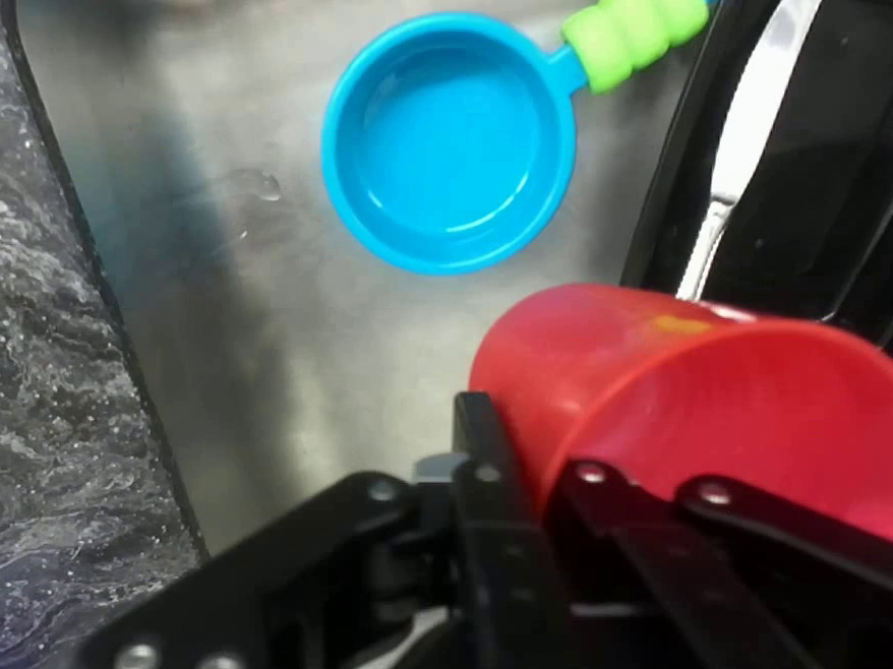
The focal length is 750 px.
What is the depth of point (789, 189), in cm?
38.1
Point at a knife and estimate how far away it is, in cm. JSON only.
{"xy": [768, 70], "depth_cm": 35.4}
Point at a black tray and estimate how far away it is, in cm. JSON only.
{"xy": [877, 207], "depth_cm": 38.0}
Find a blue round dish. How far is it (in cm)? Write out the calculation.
Pixel: (452, 123)
Opposite edges: (325, 118), (571, 168)
Size in pixels = √((571 - 325)² + (168 - 118)²) = 251 px
Actual size ≈ 11.8 cm
Depth = focal length × actual size / size in pixels = 750 × 11.8 / 251 = 35.3 cm
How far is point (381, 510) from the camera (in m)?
0.12
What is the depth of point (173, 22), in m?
0.36
